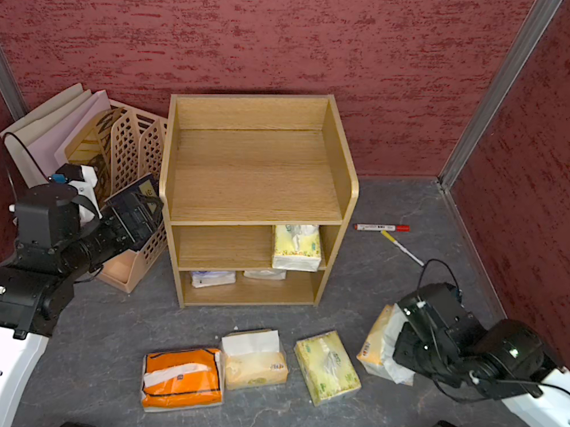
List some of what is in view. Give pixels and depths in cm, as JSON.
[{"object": "orange tissue pack", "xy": [187, 377], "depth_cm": 79.7}, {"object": "cream tissue pack", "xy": [255, 359], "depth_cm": 83.8}, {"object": "yellow white pen", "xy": [386, 235], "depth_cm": 110.0}]
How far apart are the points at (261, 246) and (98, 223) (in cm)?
38.9
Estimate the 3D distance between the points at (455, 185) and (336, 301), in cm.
58.3
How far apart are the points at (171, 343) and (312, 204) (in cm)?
44.3
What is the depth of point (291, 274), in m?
0.990
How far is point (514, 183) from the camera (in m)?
0.989
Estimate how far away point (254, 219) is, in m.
0.725
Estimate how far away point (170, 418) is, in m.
0.817
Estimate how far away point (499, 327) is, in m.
0.491
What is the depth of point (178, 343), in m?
0.914
